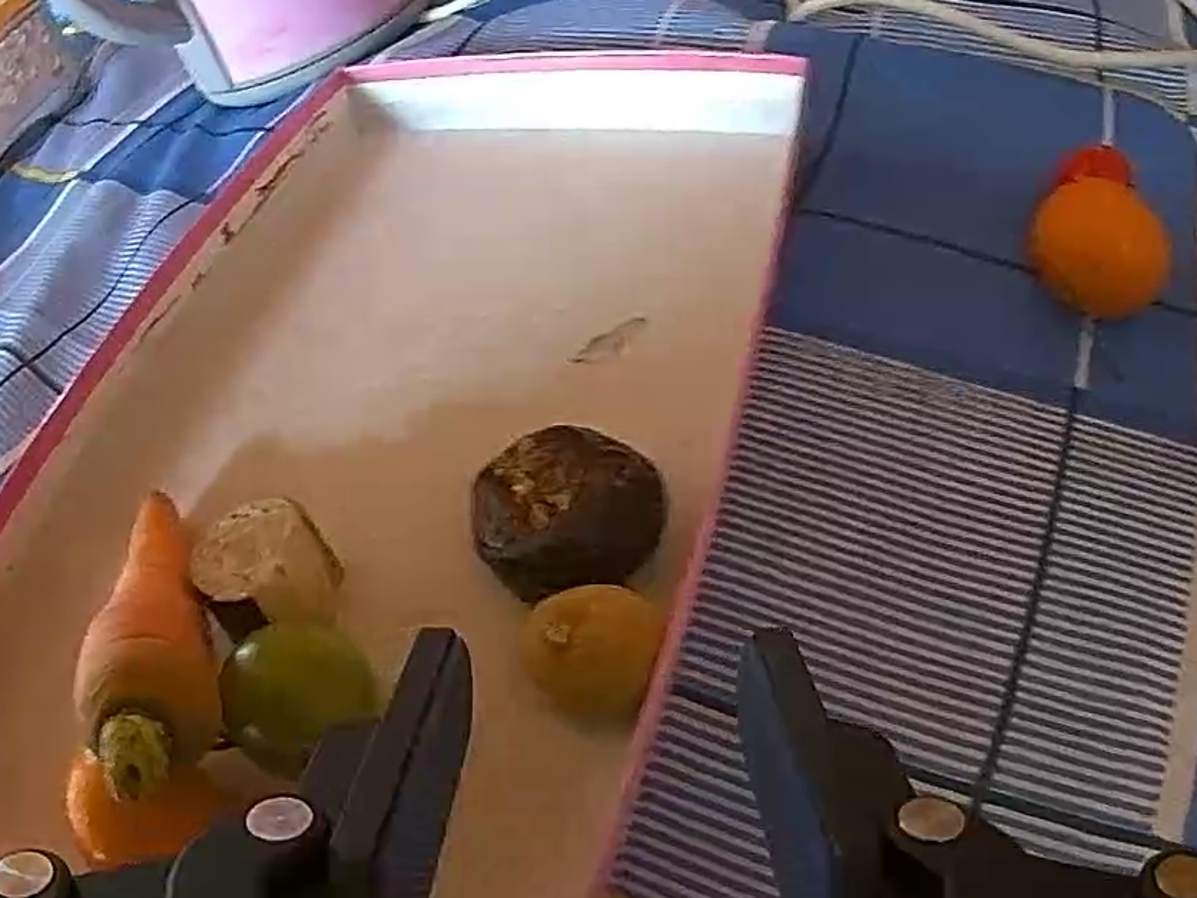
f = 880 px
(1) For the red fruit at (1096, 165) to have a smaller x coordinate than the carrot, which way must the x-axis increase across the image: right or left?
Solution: left
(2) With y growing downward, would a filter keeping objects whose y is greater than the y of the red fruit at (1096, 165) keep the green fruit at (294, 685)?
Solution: yes
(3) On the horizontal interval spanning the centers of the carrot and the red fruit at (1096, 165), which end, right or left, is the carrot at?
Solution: left
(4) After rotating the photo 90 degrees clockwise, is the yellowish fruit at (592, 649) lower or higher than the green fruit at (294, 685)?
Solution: lower
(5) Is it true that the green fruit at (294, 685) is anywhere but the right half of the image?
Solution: yes
